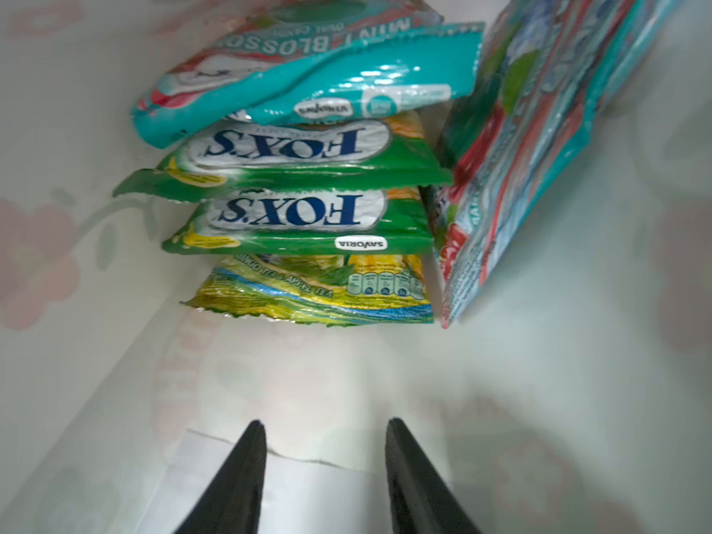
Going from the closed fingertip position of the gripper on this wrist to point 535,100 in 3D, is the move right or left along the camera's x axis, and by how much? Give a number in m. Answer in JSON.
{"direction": "right", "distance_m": 0.083}

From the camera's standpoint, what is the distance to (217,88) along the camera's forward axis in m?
0.129

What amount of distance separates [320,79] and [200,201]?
0.255 feet

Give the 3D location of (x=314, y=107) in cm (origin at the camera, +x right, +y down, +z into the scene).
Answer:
(-2.0, -6.9, 13.6)

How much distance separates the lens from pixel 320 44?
5.22 inches

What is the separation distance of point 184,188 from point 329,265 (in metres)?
0.087

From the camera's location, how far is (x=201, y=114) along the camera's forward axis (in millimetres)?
133

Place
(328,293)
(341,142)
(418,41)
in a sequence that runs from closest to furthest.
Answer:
(418,41)
(341,142)
(328,293)

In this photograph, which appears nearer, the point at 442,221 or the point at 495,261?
the point at 495,261

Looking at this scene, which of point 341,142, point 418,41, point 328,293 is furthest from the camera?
point 328,293

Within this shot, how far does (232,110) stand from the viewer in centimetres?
13.4

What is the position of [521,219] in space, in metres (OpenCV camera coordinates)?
(0.069, -0.019, 0.133)

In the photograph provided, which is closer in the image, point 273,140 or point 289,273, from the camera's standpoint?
point 273,140

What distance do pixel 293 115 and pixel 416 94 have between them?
0.056 meters

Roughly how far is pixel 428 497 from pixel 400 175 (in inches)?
4.57

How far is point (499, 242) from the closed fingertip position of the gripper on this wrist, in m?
0.109

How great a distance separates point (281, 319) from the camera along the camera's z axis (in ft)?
0.568

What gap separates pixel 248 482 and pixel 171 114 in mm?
144

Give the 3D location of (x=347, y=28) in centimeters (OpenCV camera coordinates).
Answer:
(-0.5, -10.4, 13.8)

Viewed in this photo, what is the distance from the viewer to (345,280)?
17.7cm

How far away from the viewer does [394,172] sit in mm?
143

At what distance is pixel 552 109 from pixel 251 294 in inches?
6.34

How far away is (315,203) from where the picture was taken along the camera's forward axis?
0.489 ft

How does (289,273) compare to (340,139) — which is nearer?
(340,139)

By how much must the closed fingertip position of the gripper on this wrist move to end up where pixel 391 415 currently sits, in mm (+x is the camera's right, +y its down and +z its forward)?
(31, 34, 89)

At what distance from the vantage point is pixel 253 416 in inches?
7.26

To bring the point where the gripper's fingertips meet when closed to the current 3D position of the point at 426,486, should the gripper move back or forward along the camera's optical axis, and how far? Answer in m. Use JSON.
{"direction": "back", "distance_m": 0.026}
